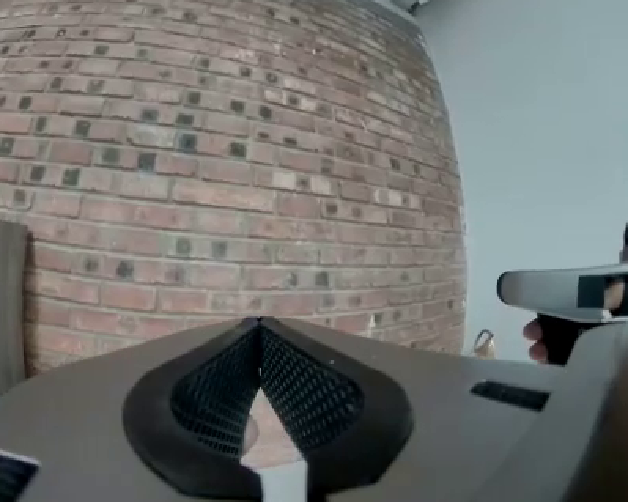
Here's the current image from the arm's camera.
camera depth of the spot at <255, 251> ... 517 millimeters
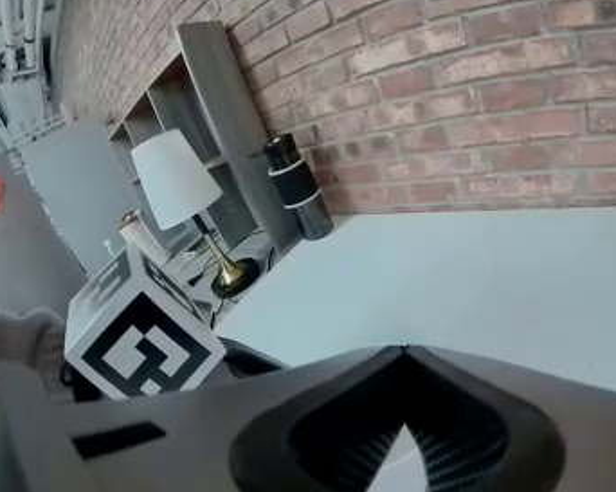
camera depth of the spot at <407, 109> ... 443 millimeters
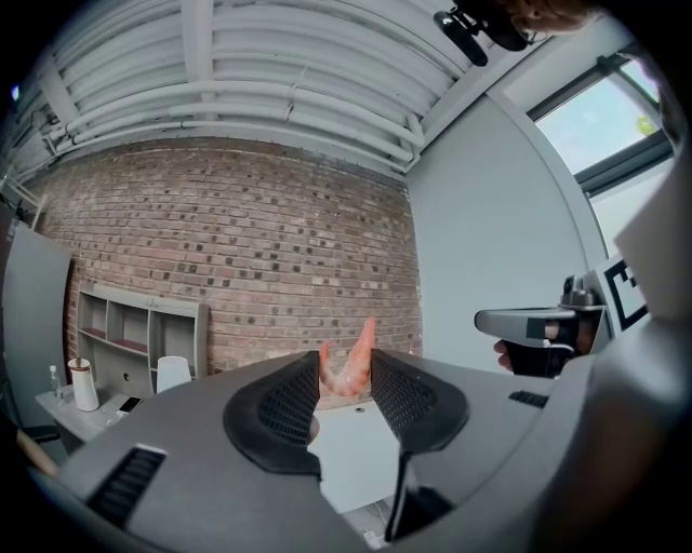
camera depth of the spot at <216, 353> ... 640 millimeters
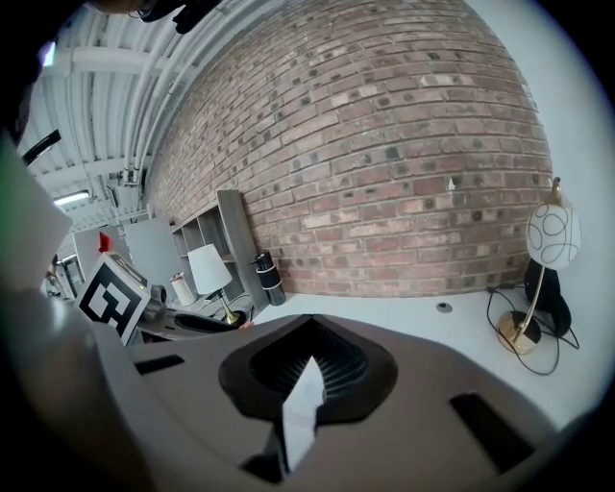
camera depth of the spot at <358, 246> ... 511 millimeters
